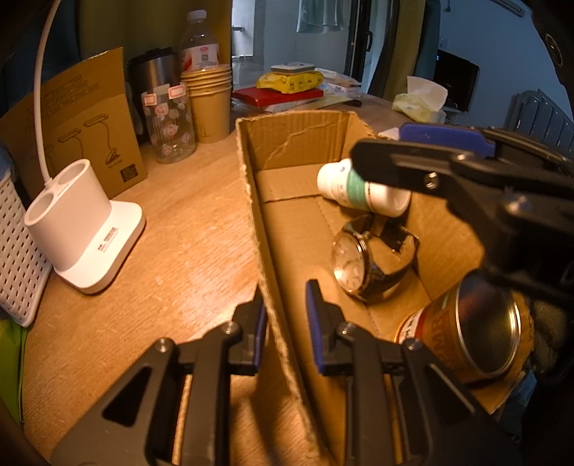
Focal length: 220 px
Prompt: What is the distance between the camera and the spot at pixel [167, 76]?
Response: roughly 24.0 centimetres

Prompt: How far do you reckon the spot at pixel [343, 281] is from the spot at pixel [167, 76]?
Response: roughly 36.2 centimetres

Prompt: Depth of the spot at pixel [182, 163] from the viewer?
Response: roughly 25.8 centimetres

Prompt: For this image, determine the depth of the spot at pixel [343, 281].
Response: roughly 14.0 centimetres

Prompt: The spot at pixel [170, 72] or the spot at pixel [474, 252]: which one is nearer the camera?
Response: the spot at pixel [474, 252]

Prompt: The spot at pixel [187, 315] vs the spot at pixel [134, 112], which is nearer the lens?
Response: the spot at pixel [187, 315]

